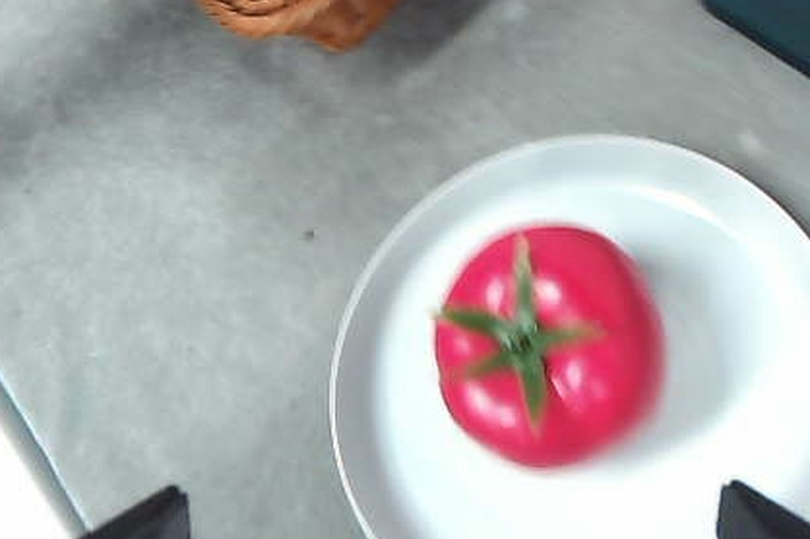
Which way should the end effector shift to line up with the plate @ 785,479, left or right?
right
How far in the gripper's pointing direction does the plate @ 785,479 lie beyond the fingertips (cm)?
14.1
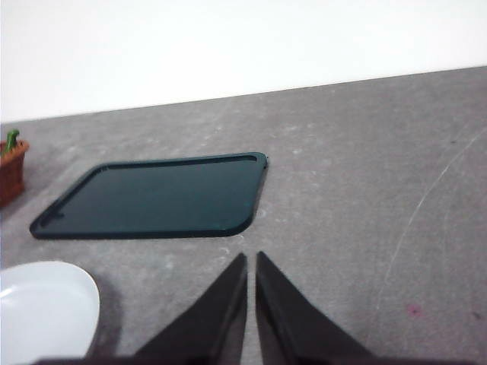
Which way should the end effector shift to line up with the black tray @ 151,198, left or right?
left
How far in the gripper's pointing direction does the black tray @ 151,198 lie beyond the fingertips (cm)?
28.1
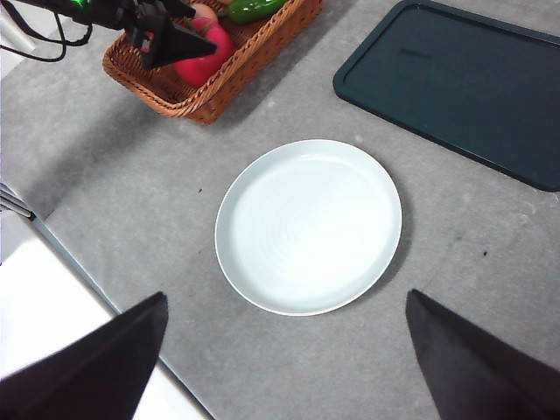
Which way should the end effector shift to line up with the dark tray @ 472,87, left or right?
right
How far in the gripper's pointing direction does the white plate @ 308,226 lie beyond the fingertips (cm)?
25.7
